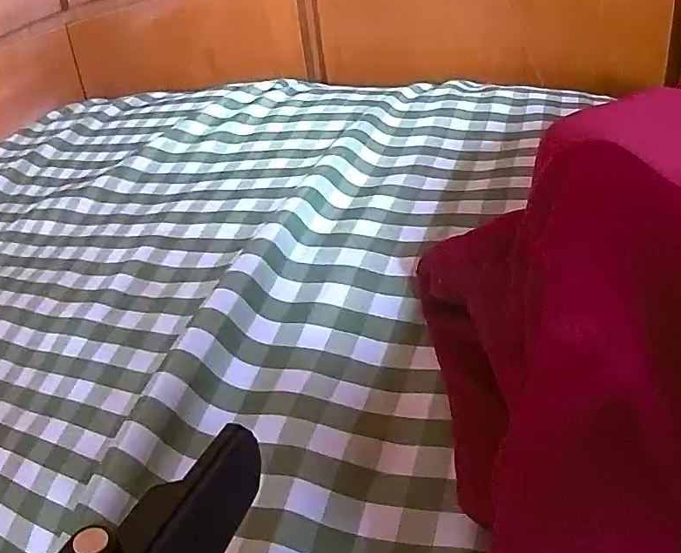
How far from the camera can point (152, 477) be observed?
0.20 metres

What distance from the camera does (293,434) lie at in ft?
0.72

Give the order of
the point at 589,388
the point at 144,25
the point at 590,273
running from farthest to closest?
the point at 144,25
the point at 590,273
the point at 589,388

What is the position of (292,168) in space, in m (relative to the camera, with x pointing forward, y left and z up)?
(0.404, 0.039, 0.081)

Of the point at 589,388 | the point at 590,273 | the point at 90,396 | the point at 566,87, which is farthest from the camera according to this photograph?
the point at 566,87

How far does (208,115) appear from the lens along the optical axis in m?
0.50

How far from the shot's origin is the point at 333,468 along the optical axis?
0.20 m

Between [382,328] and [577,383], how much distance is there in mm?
136

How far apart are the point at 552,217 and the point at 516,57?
375 mm

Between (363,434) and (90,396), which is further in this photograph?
(90,396)

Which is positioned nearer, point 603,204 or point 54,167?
point 603,204

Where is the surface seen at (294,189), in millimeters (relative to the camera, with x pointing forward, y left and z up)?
(347, 31, 56)

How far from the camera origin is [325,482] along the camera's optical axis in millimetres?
200

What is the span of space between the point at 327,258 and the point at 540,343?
0.567 feet

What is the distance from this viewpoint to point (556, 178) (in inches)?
8.19

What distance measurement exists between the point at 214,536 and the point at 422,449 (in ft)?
0.43

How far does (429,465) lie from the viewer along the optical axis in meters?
0.20

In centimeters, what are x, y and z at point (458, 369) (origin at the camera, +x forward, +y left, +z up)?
(22.5, -5.0, -4.0)

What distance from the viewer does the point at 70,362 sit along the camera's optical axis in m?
0.28

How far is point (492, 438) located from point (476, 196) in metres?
0.18

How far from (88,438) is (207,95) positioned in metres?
0.42

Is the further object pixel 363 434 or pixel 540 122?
pixel 540 122

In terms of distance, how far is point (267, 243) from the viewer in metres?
0.30
